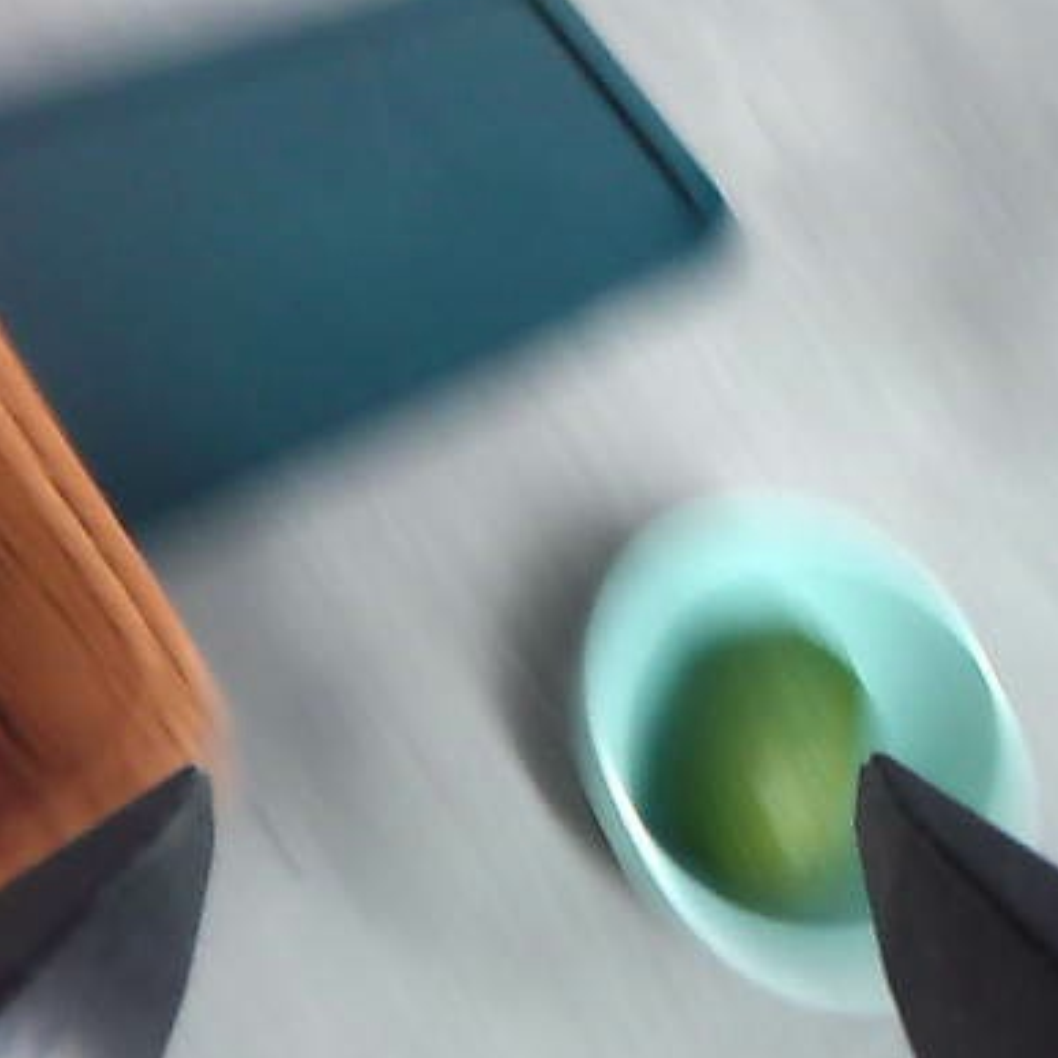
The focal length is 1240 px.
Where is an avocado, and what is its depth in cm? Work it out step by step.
Pixel: (761, 761)
Endpoints: (748, 909), (765, 631)
Size in the image = √((765 - 748)² + (909 - 631)²) = 279 px
Actual size ≈ 7.2 cm
Depth = focal length × actual size / size in the image = 1240 × 7.2 / 279 = 32.0 cm
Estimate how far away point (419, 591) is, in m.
0.356
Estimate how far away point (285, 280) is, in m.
0.384
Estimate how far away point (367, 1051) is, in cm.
30.2
